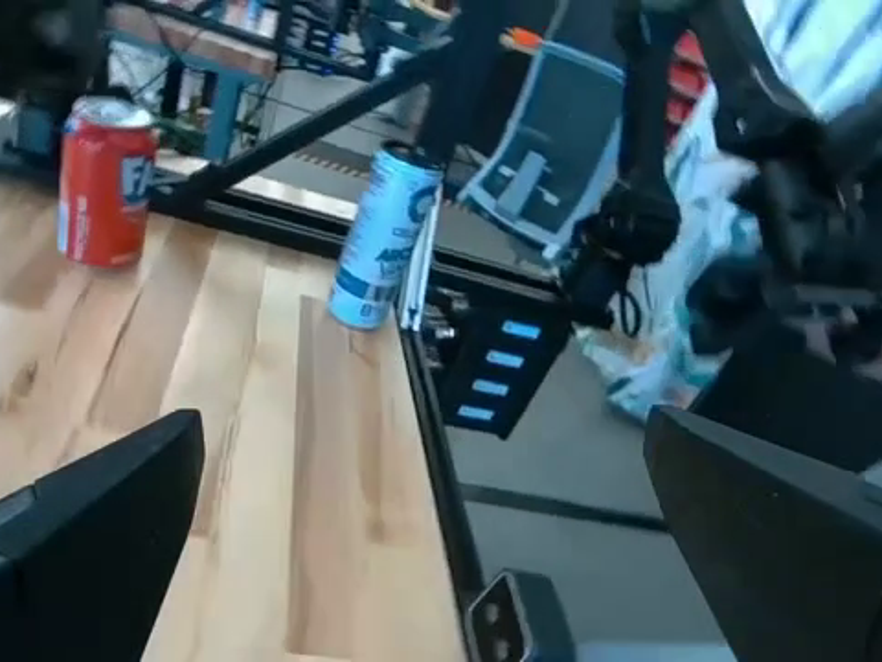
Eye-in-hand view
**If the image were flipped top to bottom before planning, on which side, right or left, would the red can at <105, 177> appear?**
left

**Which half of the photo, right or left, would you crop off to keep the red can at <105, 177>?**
right

